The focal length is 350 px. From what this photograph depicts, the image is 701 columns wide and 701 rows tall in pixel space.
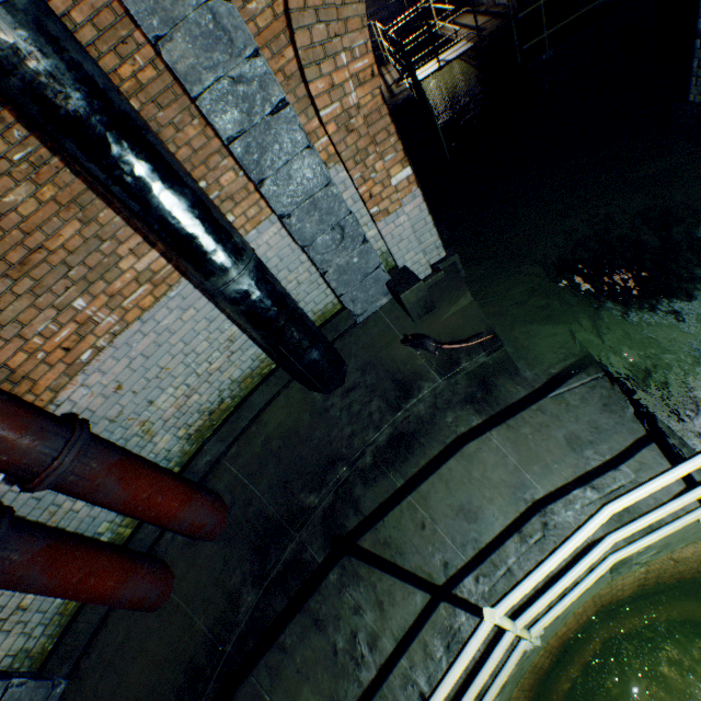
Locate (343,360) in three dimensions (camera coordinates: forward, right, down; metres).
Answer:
(4.39, -0.09, 0.13)

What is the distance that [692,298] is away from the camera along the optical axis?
132 inches

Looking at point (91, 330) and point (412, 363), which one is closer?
point (91, 330)

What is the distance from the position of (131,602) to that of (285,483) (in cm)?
179

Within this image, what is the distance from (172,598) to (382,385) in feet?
10.4

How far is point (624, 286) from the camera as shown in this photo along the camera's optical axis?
12.4 feet

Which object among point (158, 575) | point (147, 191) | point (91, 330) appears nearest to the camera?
point (147, 191)

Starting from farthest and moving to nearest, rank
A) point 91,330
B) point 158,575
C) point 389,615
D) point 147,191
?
point 158,575, point 91,330, point 389,615, point 147,191

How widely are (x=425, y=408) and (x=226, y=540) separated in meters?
2.63

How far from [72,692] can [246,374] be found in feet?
11.2

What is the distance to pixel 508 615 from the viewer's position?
2457 millimetres

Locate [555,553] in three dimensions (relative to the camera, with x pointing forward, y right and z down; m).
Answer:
(1.57, 0.92, 0.91)

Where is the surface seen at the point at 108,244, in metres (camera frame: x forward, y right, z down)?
(3.15, -2.17, -0.95)

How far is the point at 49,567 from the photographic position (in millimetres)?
2912

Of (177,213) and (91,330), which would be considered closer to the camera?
(177,213)

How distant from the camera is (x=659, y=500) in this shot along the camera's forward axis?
2438 millimetres

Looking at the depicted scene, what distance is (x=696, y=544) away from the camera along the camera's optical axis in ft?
13.9

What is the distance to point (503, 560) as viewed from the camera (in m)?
2.67

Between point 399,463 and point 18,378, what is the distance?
140 inches

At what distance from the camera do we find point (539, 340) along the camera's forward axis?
3738mm

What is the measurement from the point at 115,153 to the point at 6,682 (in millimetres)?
4504

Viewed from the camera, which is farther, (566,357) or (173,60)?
(566,357)

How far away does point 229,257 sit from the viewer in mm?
3096
